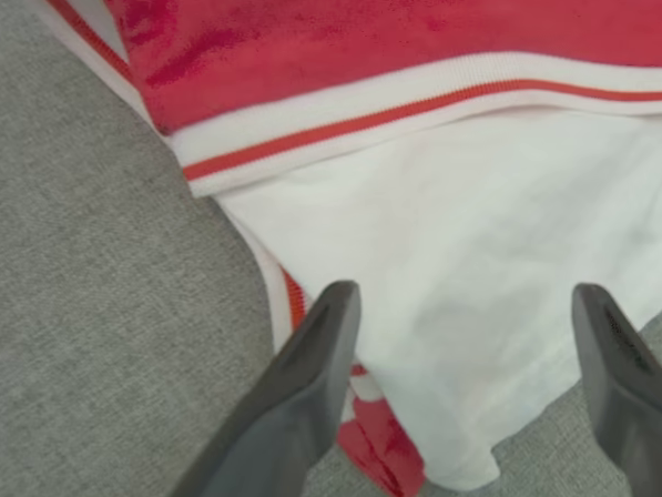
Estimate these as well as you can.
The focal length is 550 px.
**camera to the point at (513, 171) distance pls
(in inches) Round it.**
6 inches

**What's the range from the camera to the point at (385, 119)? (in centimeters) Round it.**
15 centimeters

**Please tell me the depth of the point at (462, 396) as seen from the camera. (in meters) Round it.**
0.14 meters

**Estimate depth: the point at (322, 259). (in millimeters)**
145 millimeters

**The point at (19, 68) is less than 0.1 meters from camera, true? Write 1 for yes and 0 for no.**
0

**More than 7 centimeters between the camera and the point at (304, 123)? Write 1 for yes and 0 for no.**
1

